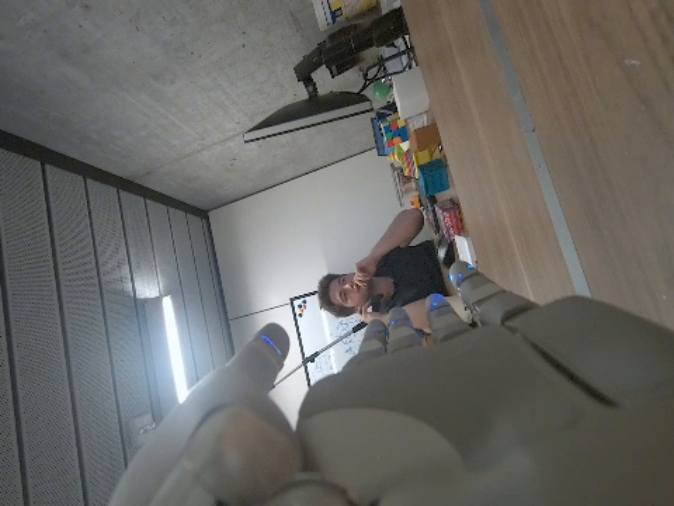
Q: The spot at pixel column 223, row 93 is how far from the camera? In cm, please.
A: ~145.6 cm
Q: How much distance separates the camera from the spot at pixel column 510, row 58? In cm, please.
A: ~26.7 cm
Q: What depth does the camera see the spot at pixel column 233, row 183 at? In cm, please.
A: ~229.6 cm
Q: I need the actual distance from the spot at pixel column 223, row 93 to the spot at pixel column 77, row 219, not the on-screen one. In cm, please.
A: ~92.6 cm
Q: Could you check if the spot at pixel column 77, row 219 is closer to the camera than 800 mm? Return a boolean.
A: false
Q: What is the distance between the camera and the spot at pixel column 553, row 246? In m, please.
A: ~0.271 m
